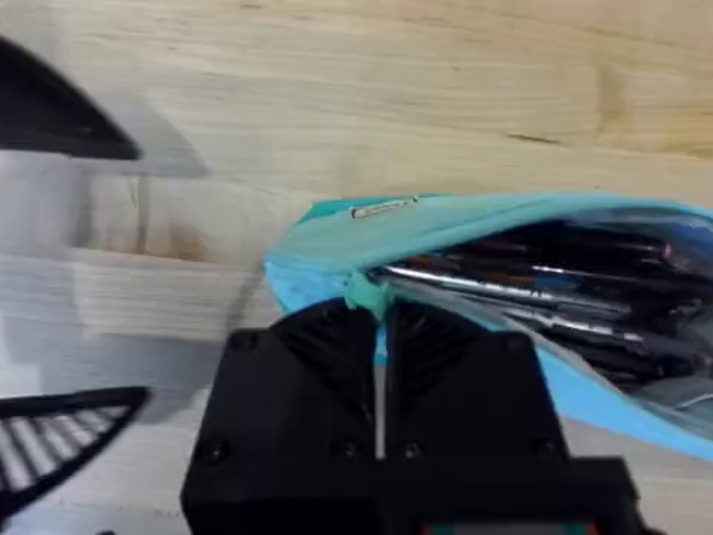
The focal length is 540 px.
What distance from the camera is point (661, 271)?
0.840ft

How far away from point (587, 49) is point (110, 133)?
25.0cm

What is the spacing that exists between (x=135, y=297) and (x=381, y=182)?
5.84 inches

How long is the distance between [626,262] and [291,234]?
161 millimetres

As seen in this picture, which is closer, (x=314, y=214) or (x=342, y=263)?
(x=342, y=263)

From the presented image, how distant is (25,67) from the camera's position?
0.193m

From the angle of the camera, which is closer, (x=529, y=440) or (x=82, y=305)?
(x=529, y=440)

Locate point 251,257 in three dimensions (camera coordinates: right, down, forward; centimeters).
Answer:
(-5.7, -0.5, 30.0)

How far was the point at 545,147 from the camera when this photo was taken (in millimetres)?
298

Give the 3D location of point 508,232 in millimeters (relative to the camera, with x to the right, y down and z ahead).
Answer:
(74, -17, 260)

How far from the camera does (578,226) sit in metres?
0.257

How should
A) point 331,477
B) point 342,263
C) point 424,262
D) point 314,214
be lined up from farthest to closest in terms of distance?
point 314,214 > point 424,262 > point 342,263 > point 331,477

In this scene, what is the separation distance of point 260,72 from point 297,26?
3.3 centimetres

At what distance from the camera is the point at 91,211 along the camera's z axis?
0.993 ft

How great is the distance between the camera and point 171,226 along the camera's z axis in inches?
11.86

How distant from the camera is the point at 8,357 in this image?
30.3 centimetres

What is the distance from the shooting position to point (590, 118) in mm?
298
